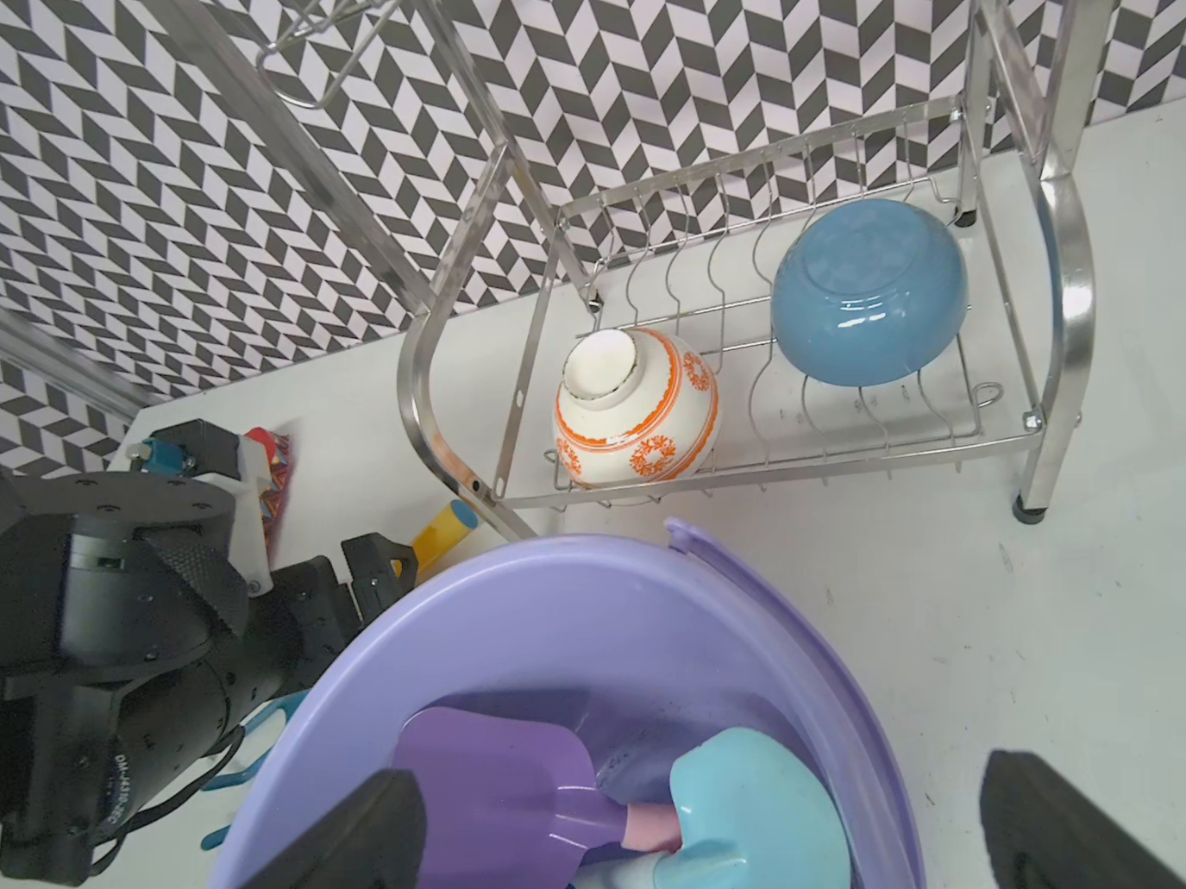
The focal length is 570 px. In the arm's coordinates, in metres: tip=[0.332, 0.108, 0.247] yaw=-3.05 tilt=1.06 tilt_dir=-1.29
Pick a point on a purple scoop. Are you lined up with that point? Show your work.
Purple scoop: at (501, 791)
Spot straight below the gripper: (784, 823)
Offset right in the image ≈ -0.115 m
Offset up in the image ≈ 0.010 m
Image right, in the arm's axes = (cos(yaw), sin(yaw)) = (cos(-3.05), sin(-3.05)) = (-0.996, -0.091)
Image up, in the arm's axes = (-sin(yaw), cos(yaw)) = (0.091, -0.996)
Move = offset right × image right + offset up × image up = -0.115 × (-0.996, -0.091) + 0.010 × (0.091, -0.996) = (0.115, 0.001) m
Goal = tip + move = (0.332, 0.108) + (0.115, 0.001) = (0.447, 0.109) m
Length of the move = √(0.115² + 0.001²) = 0.115 m
Lined up (within 0.02 m)? 0.115 ≥ 0.02, so no
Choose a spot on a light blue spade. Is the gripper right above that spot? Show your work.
Light blue spade: at (760, 818)
Spot straight below the gripper: (784, 823)
Offset right in the image ≈ -0.009 m
Offset up in the image ≈ 0.001 m
Image right, in the arm's axes = (cos(yaw), sin(yaw)) = (cos(-3.05), sin(-3.05)) = (-0.996, -0.091)
Image up, in the arm's axes = (-sin(yaw), cos(yaw)) = (0.091, -0.996)
Move = offset right × image right + offset up × image up = -0.009 × (-0.996, -0.091) + 0.001 × (0.091, -0.996) = (0.009, 0.000) m
Goal = tip + move = (0.332, 0.108) + (0.009, 0.000) = (0.341, 0.108) m
Length of the move = √(0.009² + 0.000²) = 0.009 m
Lined up (within 0.02 m)? 0.009 < 0.02, so yes
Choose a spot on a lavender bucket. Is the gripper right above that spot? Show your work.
Lavender bucket: at (599, 613)
Spot straight below the gripper: (784, 823)
Offset right in the image ≈ -0.060 m
Offset up in the image ≈ 0.064 m
Image right, in the arm's axes = (cos(yaw), sin(yaw)) = (cos(-3.05), sin(-3.05)) = (-0.996, -0.091)
Image up, in the arm's axes = (-sin(yaw), cos(yaw)) = (0.091, -0.996)
Move = offset right × image right + offset up × image up = -0.060 × (-0.996, -0.091) + 0.064 × (0.091, -0.996) = (0.066, -0.058) m
Goal = tip + move = (0.332, 0.108) + (0.066, -0.058) = (0.398, 0.050) m
Length of the move = √(0.066² + (-0.058)²) = 0.088 m
Lined up (within 0.02 m)? 0.088 ≥ 0.02, so no
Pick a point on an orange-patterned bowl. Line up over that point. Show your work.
Orange-patterned bowl: at (635, 414)
Spot straight below the gripper: (784, 823)
Offset right in the image ≈ -0.065 m
Offset up in the image ≈ 0.182 m
Image right, in the arm's axes = (cos(yaw), sin(yaw)) = (cos(-3.05), sin(-3.05)) = (-0.996, -0.091)
Image up, in the arm's axes = (-sin(yaw), cos(yaw)) = (0.091, -0.996)
Move = offset right × image right + offset up × image up = -0.065 × (-0.996, -0.091) + 0.182 × (0.091, -0.996) = (0.081, -0.175) m
Goal = tip + move = (0.332, 0.108) + (0.081, -0.175) = (0.413, -0.067) m
Length of the move = √(0.081² + (-0.175)²) = 0.193 m
Lined up before moving (within 0.02 m)? 0.193 ≥ 0.02, so no
